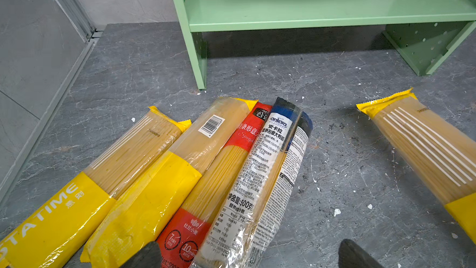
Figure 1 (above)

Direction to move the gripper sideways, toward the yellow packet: left.
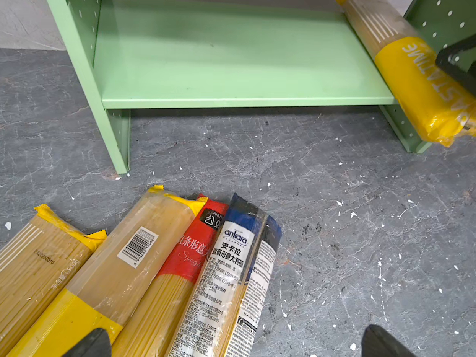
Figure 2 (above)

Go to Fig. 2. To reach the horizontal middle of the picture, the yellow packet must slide left.
